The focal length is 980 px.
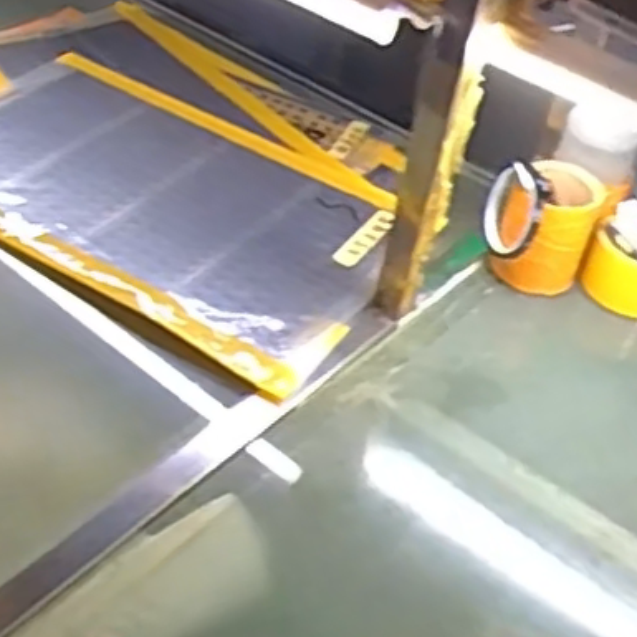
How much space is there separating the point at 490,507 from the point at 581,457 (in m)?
0.095

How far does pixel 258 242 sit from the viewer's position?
91.6cm

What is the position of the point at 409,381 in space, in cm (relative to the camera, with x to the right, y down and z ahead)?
(7.6, 5.3, 83.9)

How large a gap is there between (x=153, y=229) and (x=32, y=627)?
398mm

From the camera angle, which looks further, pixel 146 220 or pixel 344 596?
pixel 146 220

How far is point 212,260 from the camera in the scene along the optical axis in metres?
0.869

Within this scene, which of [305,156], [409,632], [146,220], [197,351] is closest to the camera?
[409,632]

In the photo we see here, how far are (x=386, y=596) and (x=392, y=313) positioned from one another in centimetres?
26.2

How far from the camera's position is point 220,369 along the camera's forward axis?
79.7 centimetres

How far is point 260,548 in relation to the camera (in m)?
0.704

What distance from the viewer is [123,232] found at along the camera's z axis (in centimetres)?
88.2

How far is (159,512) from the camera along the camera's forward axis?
68.9cm

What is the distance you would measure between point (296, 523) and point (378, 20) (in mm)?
378

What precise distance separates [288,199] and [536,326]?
0.271 m

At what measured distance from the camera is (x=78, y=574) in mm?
642

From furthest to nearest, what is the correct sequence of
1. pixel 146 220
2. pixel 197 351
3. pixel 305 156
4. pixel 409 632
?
pixel 305 156, pixel 146 220, pixel 197 351, pixel 409 632

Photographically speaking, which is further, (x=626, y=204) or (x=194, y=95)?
(x=194, y=95)

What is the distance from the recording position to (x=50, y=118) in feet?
3.184

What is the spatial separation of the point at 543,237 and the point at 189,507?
411 millimetres

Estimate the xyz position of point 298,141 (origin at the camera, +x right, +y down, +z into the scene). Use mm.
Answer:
(-21, -190, 1046)

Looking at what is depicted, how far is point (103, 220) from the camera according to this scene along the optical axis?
2.916ft

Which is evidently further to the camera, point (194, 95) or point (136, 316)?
point (194, 95)

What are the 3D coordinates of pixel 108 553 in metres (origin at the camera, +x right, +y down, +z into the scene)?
(-0.142, 0.158, 0.659)
